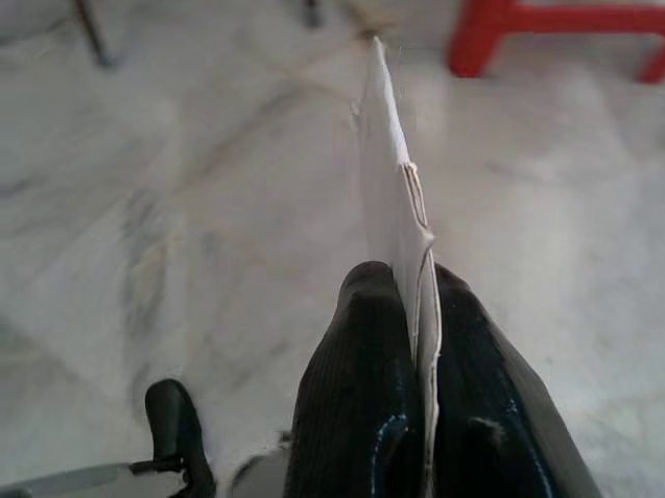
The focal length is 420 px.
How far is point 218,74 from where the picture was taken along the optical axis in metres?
0.846

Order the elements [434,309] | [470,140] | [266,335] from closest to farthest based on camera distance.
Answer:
[434,309] < [266,335] < [470,140]

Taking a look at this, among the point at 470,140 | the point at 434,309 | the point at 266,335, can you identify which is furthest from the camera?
the point at 470,140

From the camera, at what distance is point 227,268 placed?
0.730 meters

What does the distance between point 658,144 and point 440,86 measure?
43.2 centimetres

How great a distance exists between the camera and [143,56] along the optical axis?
862 millimetres

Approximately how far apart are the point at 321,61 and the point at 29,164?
0.636 m

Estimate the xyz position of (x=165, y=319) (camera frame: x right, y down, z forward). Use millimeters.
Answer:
(-289, 123, 724)

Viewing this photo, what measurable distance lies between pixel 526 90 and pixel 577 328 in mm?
477

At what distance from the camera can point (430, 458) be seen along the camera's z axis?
0.199ft

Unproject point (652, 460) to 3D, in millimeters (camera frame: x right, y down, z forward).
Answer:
(455, 300, 598)

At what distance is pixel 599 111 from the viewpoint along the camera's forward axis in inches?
32.21

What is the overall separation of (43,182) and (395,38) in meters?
0.774

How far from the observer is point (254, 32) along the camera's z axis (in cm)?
85.5

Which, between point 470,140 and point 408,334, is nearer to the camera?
point 408,334

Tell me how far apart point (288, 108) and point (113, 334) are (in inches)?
20.85

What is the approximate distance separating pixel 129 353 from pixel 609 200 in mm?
904

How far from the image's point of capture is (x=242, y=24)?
0.859m

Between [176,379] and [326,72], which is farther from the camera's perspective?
[326,72]

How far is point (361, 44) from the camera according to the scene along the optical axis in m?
0.839

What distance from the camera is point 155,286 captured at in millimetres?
741

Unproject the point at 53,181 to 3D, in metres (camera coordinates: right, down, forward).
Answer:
(-0.568, -0.138, 0.848)

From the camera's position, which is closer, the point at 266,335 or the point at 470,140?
the point at 266,335
